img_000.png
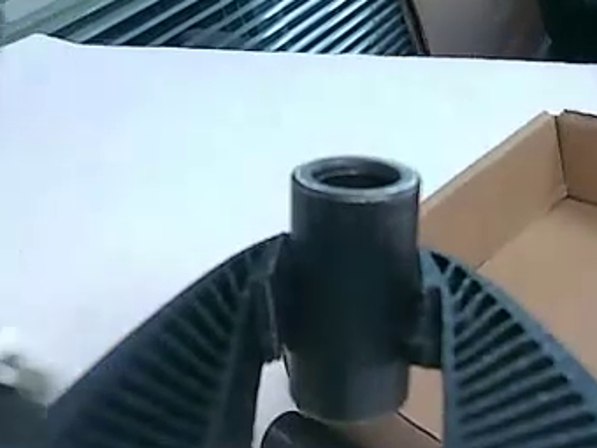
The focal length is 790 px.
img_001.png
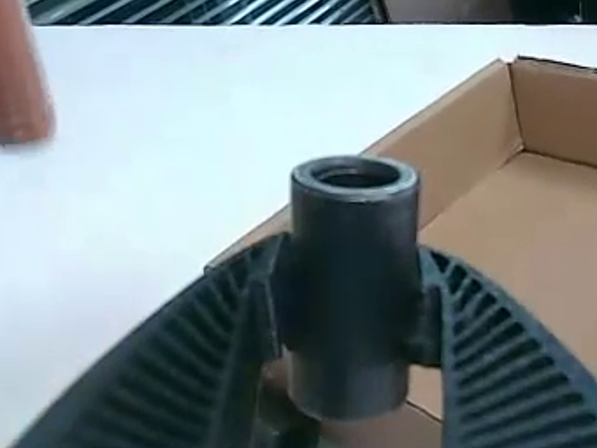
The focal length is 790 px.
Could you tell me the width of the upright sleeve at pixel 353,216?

2.1 cm

